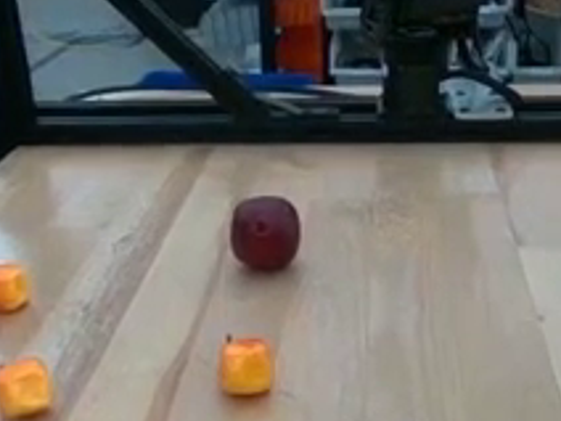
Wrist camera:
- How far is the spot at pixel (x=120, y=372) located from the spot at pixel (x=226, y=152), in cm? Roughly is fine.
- My estimate is 34 centimetres.
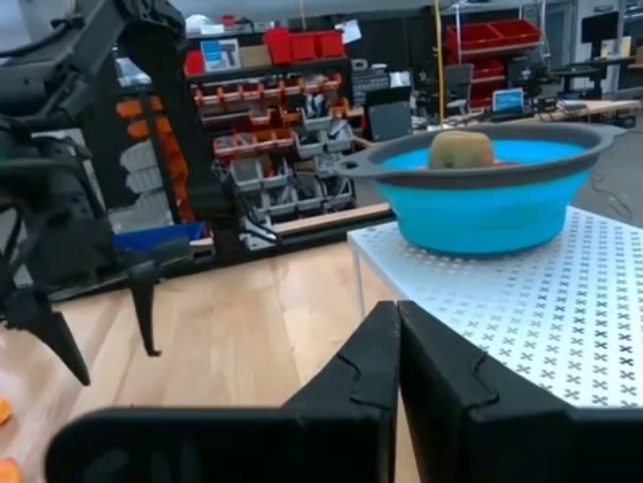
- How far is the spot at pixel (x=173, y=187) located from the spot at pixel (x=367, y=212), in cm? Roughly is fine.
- My estimate is 206 centimetres.
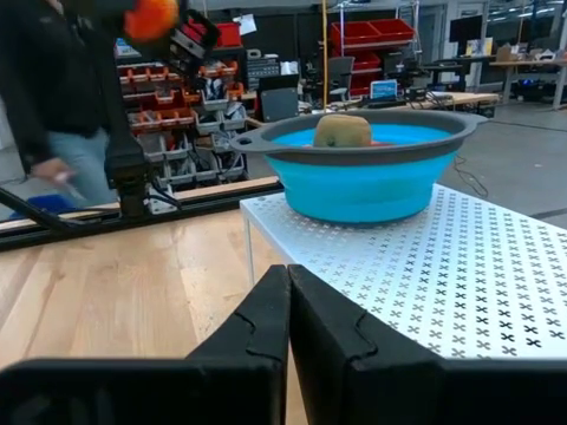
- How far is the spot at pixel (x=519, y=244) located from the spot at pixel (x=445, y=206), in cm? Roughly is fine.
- My estimate is 9 centimetres.
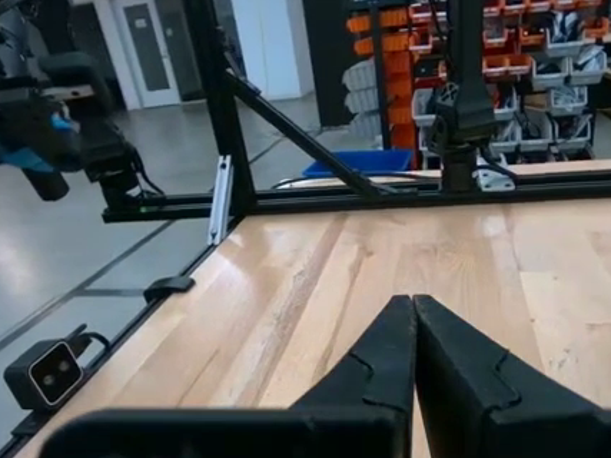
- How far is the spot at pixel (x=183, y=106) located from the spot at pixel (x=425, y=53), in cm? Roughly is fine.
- My estimate is 378 centimetres.
